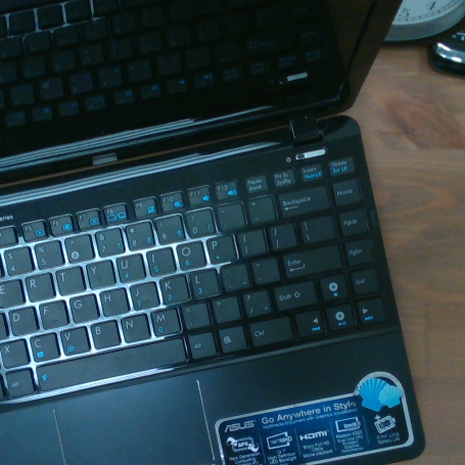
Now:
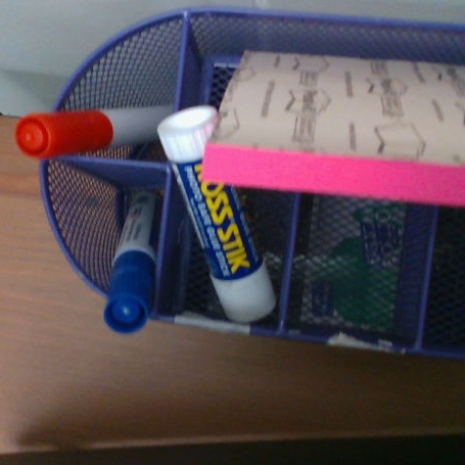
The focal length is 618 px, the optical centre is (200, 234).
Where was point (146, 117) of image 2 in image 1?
out of view
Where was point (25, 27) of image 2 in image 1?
out of view
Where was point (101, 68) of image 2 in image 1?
out of view
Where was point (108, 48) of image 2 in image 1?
out of view
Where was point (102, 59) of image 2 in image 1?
out of view
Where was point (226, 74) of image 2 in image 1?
out of view
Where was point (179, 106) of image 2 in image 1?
out of view
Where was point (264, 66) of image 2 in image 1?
out of view
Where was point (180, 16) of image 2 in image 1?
out of view
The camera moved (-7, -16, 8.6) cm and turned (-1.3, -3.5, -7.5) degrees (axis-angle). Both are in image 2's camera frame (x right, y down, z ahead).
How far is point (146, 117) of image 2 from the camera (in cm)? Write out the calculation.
Match in image 1: out of view, so can't triangulate
Estimated depth ≈ 24.4 cm
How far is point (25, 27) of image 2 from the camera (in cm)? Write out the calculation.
Match in image 1: out of view, so can't triangulate
Estimated depth ≈ 28.1 cm
